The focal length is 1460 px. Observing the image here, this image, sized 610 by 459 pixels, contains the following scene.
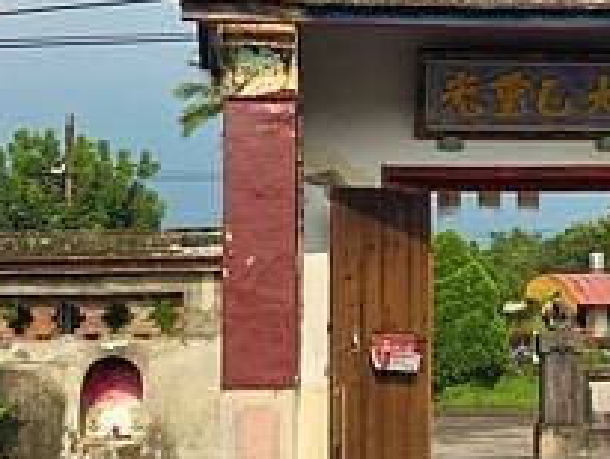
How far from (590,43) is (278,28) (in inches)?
87.7

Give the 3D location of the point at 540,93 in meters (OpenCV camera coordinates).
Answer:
(1.48, -0.86, 9.15)

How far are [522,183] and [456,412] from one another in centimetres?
2432

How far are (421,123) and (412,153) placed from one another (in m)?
0.21

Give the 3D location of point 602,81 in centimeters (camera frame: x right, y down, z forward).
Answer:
(187, -93, 909)

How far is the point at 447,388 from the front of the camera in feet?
127

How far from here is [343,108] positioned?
9.29 meters

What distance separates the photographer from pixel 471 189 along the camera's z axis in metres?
9.44

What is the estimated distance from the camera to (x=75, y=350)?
9.02 m

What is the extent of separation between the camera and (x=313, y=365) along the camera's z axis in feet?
29.8

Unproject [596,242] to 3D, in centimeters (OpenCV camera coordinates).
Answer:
(1269, 62, 6308)

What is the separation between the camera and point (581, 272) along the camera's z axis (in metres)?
57.8

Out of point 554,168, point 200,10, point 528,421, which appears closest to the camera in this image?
point 200,10

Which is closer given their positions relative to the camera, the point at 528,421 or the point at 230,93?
the point at 230,93

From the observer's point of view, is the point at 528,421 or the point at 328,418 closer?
the point at 328,418

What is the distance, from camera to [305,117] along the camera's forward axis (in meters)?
9.27

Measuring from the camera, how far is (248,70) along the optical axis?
8079 mm

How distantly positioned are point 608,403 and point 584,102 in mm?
13118

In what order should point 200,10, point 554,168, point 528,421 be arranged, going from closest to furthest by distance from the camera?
point 200,10, point 554,168, point 528,421

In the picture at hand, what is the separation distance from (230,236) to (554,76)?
7.91 ft

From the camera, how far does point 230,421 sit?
315 inches

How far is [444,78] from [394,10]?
49.8 inches

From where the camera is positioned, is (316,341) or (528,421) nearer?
(316,341)
